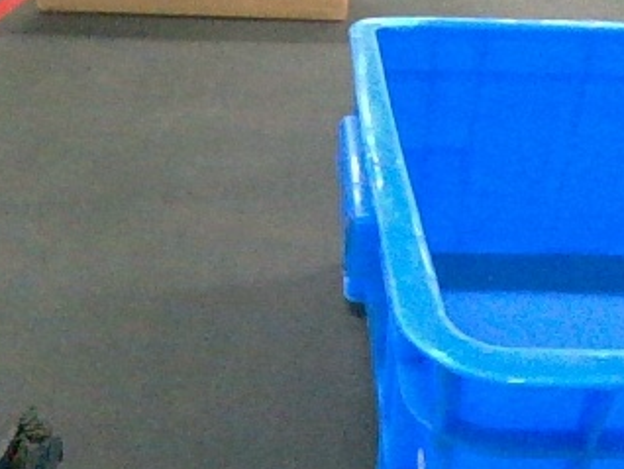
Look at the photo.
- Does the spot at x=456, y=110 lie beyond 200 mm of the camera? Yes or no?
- yes
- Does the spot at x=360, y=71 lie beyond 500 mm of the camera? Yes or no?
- no
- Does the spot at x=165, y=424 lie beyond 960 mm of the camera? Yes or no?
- no
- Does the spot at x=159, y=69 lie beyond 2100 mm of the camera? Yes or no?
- no
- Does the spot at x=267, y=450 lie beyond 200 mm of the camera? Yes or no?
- yes
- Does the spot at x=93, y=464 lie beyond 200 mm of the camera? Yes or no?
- yes
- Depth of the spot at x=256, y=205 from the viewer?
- Around 643 mm.
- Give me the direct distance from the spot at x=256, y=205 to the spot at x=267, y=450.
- They're about 280 mm apart.
